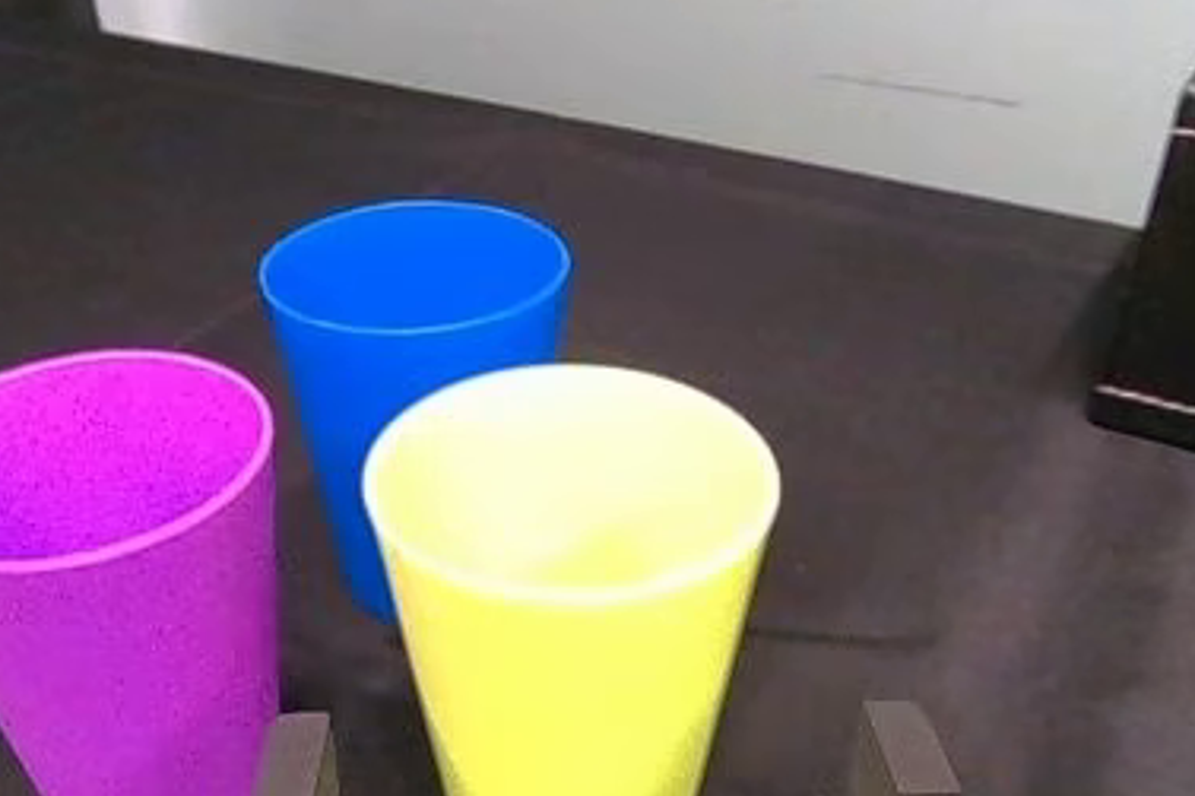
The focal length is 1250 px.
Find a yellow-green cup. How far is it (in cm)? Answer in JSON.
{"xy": [568, 632], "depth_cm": 16.7}
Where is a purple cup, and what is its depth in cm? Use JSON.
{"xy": [96, 600], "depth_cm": 18.2}
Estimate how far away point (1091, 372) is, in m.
0.375
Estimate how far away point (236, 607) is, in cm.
20.4
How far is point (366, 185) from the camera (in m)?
0.510
